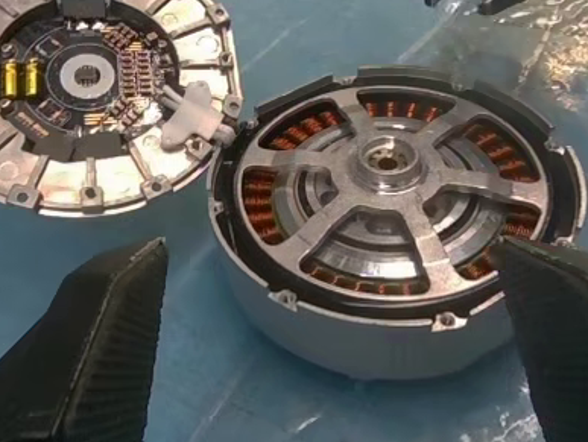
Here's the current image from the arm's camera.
- the spoked rotor seen at (392, 190) observed depth: 16 cm
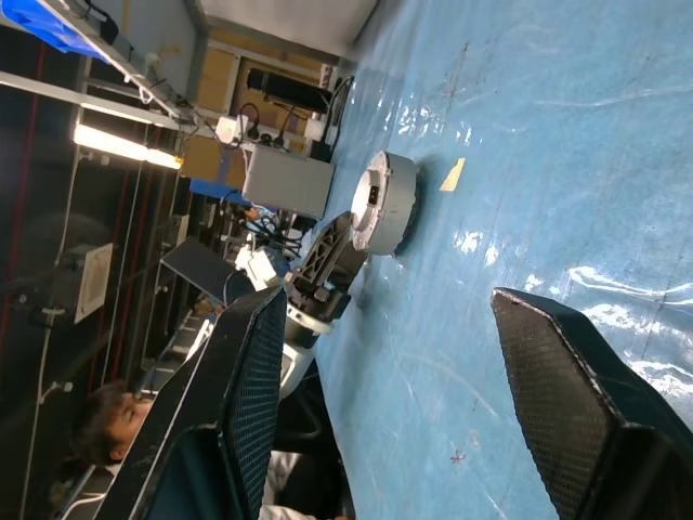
- the person seen at (109, 424) observed depth: 100 cm
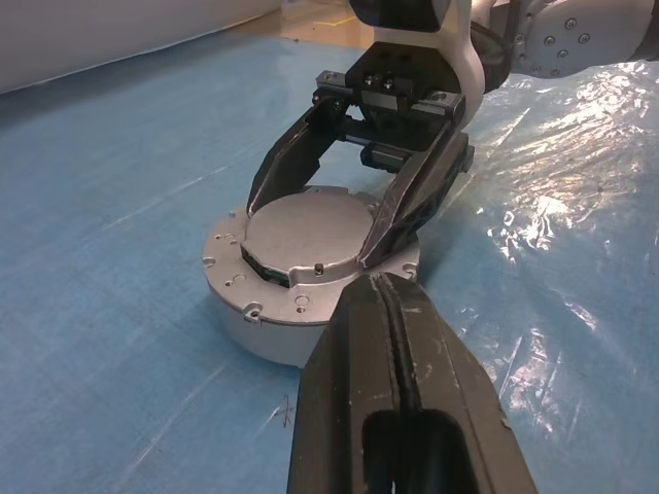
- the lid seen at (309, 231) observed depth: 17 cm
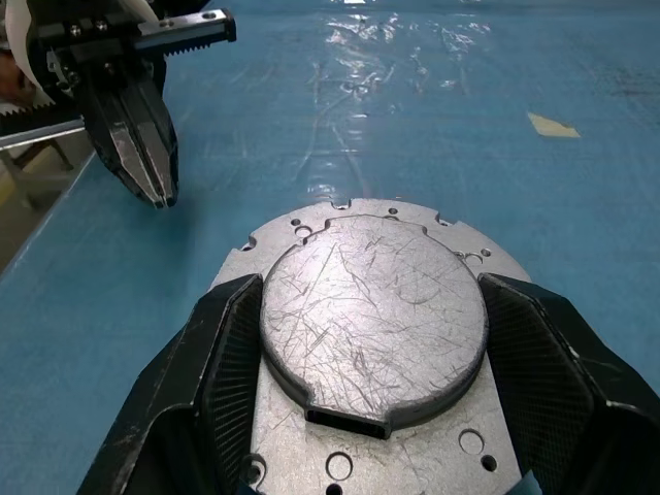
- the lid seen at (372, 310) observed depth: 9 cm
